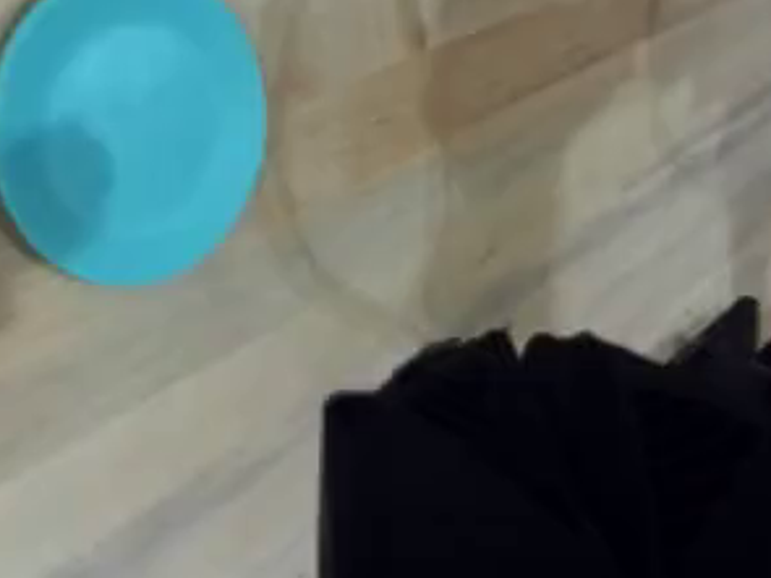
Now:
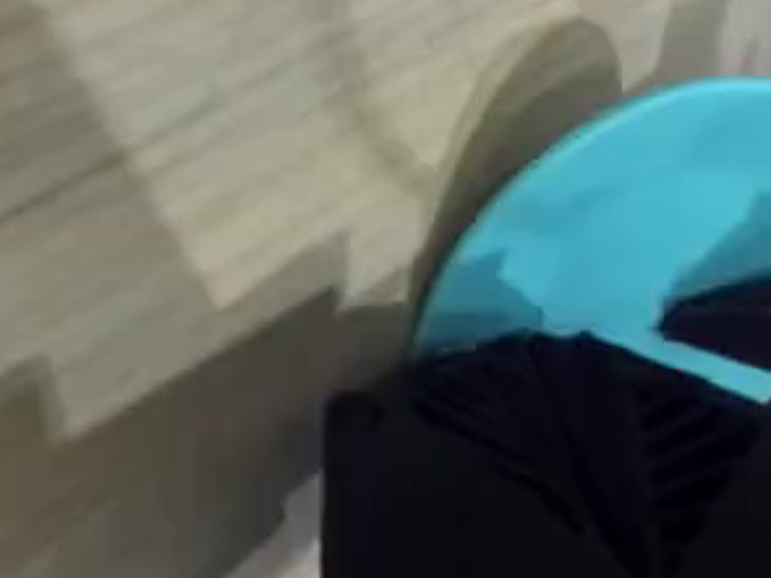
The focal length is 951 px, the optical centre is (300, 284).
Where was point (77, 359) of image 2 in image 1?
out of view
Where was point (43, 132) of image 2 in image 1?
out of view
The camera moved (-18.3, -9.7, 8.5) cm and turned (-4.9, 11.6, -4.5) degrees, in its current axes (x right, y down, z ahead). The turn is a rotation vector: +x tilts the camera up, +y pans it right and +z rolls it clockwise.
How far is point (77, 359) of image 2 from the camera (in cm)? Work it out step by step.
Same point in image 1: out of view, so can't triangulate
Depth by eye ~ 12.0 cm
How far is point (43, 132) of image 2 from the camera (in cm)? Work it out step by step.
Same point in image 1: out of view, so can't triangulate
Depth by eye ~ 10.4 cm
